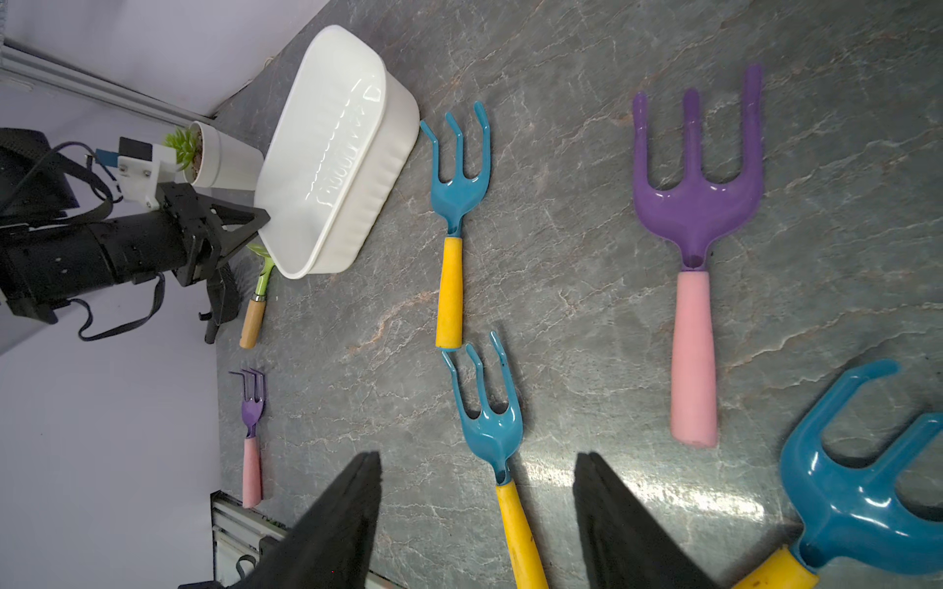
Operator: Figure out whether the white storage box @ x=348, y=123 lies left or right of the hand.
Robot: left
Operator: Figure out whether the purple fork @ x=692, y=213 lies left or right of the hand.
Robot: right
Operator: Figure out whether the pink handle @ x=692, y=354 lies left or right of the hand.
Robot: right
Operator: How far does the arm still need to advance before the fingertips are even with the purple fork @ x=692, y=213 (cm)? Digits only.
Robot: 15.1
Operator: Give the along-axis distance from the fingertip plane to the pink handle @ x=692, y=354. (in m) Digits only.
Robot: 0.106
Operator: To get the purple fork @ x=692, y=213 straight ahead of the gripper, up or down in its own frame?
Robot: up
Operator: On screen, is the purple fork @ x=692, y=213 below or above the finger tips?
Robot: above
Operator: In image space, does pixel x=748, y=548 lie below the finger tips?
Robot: yes
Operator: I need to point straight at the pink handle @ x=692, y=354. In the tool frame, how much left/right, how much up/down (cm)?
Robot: right: 13.6, down: 4.0
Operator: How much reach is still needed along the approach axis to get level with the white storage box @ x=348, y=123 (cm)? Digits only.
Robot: 40.1
